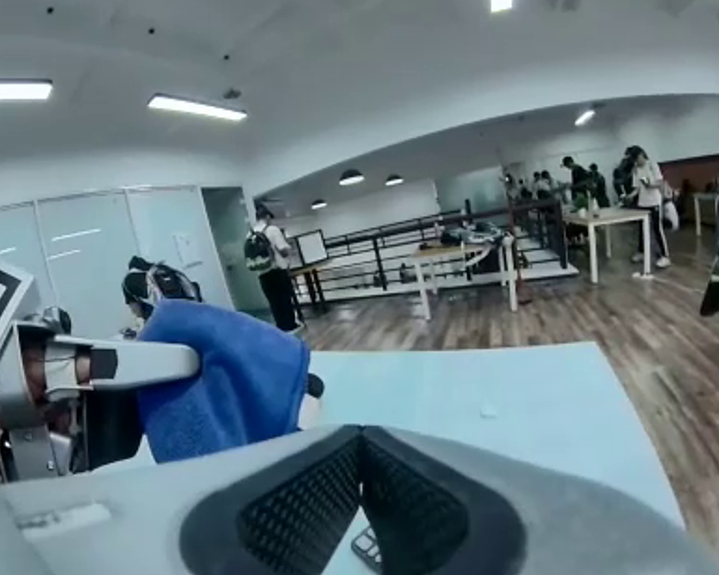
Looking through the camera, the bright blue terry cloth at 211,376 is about 19.3 cm away.
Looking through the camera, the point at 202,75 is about 271.5 cm away.
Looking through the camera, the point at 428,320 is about 289.6 cm away.
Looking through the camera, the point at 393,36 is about 287.1 cm away.
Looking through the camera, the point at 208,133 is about 364.8 cm away.
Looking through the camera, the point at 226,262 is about 463.6 cm away.
